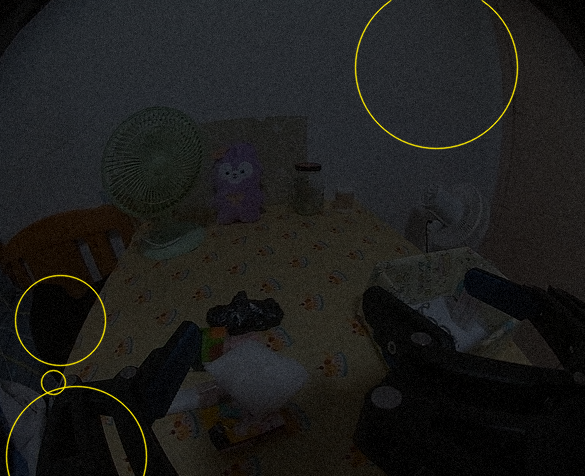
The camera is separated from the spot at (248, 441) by 15.2 cm.
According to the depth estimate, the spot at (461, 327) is 26.2 cm from the camera.
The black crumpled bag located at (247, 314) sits 29.1 cm from the camera.
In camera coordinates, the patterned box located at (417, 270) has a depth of 28.1 cm.
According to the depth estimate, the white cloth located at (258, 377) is 19.0 cm from the camera.
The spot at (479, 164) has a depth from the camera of 84.8 cm.
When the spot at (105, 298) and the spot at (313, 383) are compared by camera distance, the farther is the spot at (105, 298).
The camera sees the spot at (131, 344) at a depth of 26.0 cm.
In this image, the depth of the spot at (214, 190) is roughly 67.5 cm.
